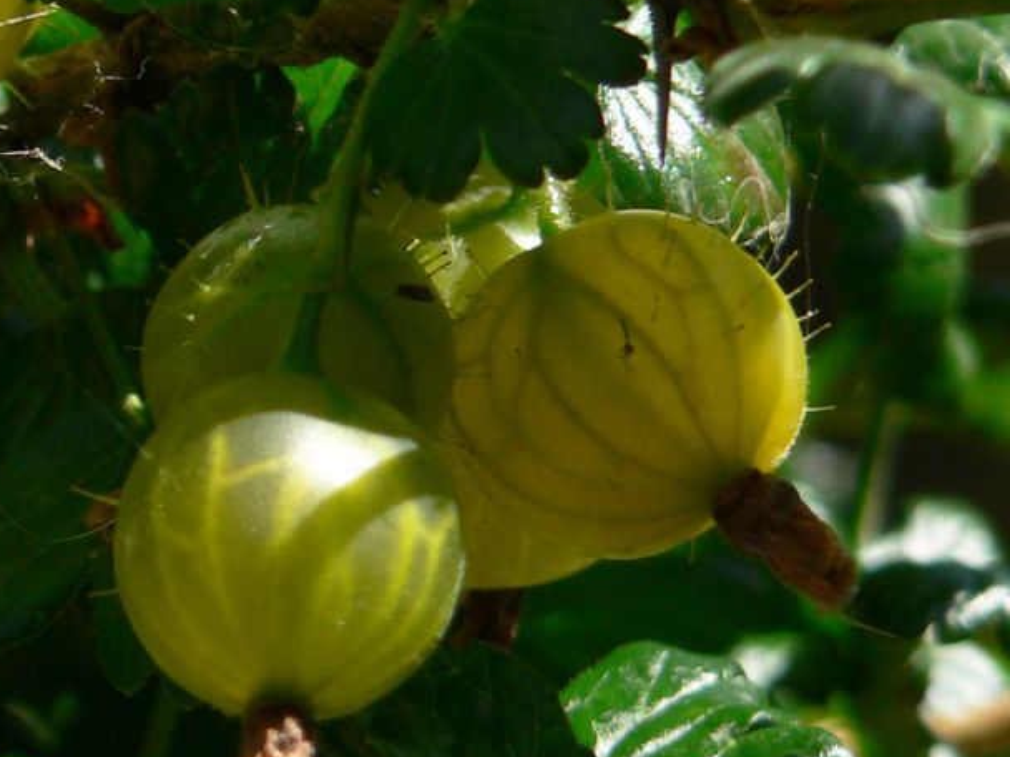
(1) What's the span of the gooseberry cluster seen at (436, 444) along its longest direction? Answer in cm. A rough figure will do. Tell me briefly.
Solution: Looks like 3 cm.
(2) Where along the depth axis is the gooseberry cluster seen at (436, 444), counting from the camera? Answer in cm. A rough figure will do. Answer in a sentence.
Solution: I'd estimate 14 cm.
